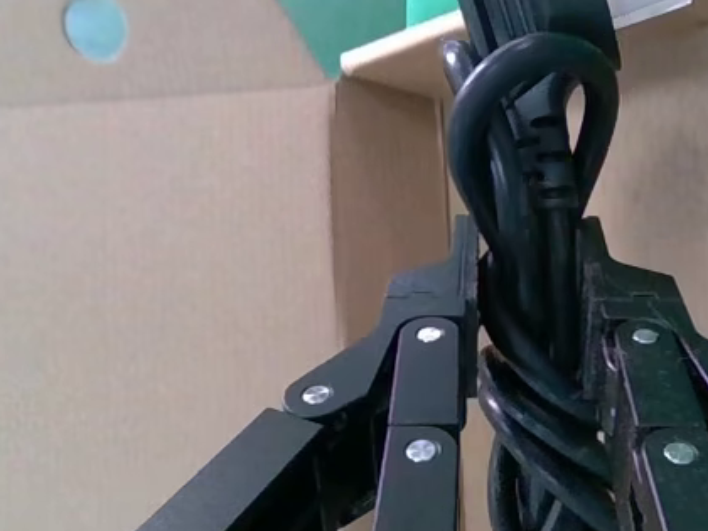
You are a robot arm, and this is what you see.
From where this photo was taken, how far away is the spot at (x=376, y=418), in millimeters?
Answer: approximately 115mm
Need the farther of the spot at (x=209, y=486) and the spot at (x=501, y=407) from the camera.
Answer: the spot at (x=501, y=407)
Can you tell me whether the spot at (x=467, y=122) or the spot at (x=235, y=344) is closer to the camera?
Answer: the spot at (x=467, y=122)
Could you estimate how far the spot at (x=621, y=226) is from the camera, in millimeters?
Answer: approximately 247mm
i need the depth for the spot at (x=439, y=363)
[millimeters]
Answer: approximately 112mm
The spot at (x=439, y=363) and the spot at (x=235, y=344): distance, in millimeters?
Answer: approximately 167mm
